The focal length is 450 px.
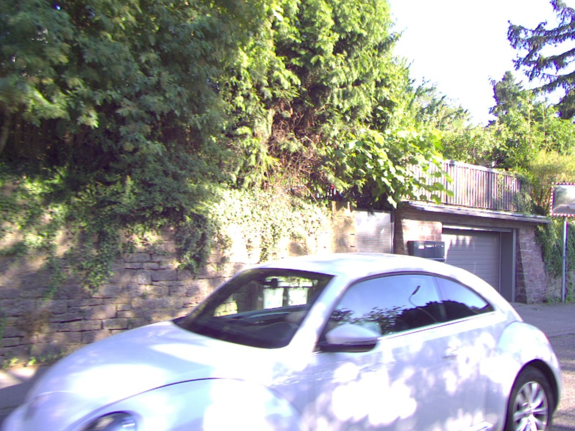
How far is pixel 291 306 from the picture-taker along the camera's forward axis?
4.16 meters

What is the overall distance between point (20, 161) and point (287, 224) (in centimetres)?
422

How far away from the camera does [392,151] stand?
9.04 meters

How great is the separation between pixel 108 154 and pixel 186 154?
52.4 inches

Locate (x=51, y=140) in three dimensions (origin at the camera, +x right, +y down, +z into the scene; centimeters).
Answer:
(-326, -100, 599)

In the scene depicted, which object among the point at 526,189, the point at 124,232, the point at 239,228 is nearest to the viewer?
the point at 124,232

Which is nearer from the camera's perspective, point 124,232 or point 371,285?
point 371,285

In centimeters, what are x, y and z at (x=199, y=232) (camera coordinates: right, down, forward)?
(-136, 25, 674)

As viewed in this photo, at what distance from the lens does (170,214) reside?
21.3 feet

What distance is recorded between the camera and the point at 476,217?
11919 millimetres

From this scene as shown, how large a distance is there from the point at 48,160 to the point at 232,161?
9.08 feet

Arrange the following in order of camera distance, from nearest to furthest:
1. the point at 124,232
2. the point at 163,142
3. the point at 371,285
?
the point at 371,285 → the point at 124,232 → the point at 163,142

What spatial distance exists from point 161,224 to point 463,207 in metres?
7.64

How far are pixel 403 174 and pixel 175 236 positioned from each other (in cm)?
499

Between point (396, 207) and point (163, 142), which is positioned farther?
point (396, 207)

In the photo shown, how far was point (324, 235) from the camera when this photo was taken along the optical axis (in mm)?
8476

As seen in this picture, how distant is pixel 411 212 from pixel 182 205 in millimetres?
5861

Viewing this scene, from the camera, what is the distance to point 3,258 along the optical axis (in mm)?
5104

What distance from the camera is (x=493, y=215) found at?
1203cm

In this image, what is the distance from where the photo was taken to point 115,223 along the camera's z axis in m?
5.97

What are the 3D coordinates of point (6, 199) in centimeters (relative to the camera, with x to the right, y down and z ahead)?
(-343, -19, 519)

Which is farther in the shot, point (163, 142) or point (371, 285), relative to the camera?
point (163, 142)

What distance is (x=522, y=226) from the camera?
13407 millimetres
